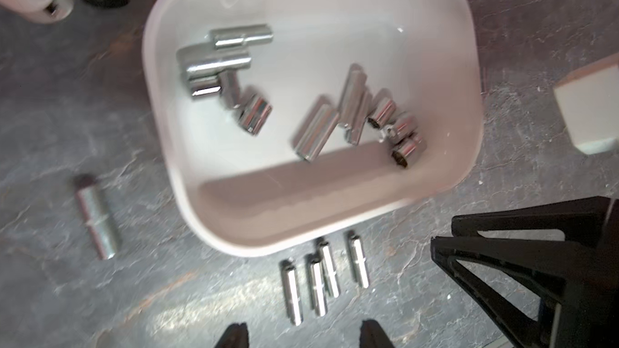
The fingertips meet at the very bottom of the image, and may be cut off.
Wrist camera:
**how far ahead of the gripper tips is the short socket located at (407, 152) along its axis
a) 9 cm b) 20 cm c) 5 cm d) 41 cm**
b

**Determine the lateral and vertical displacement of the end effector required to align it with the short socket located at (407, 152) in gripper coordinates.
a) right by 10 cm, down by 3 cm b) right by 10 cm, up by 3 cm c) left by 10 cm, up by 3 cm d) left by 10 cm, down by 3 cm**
a

